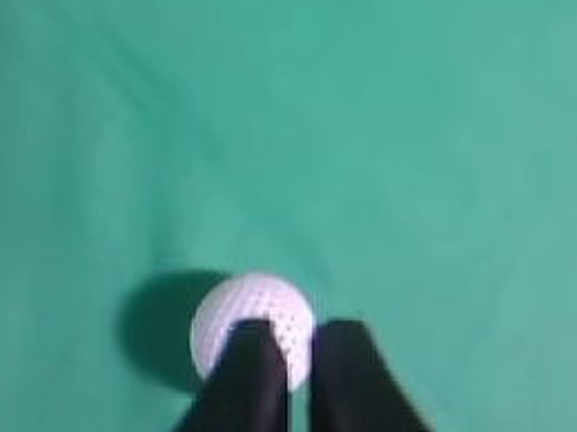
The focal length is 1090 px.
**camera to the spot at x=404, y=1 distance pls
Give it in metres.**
0.402 metres

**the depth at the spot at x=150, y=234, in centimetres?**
39.3 centimetres

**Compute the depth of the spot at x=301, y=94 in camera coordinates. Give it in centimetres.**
39.8 centimetres

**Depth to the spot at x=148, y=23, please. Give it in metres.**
0.402 metres

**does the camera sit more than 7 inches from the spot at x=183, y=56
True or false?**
true

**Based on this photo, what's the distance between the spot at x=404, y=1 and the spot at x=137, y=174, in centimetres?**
11.8 centimetres

